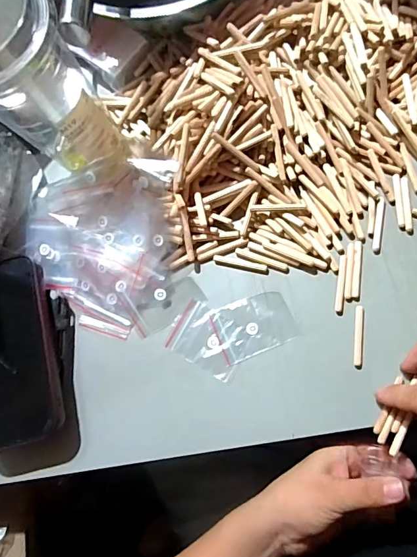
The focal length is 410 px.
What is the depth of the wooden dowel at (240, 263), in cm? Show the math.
Edge pixels: (212, 258), (268, 269)
Actual span ~ 5.2 cm
Span in the image = sqrt((268 - 212)**2 + (269 - 258)**2) = 57 px
Depth = focal length * actual span / span in the image = 410 * 5.2 / 57 = 37.4 cm
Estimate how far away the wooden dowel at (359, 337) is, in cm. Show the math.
Edge pixels: (360, 305), (357, 369)
Actual span ~ 5.4 cm
Span in the image = sqrt((360 - 357)**2 + (369 - 305)**2) = 64 px
Depth = focal length * actual span / span in the image = 410 * 5.4 / 64 = 34.6 cm
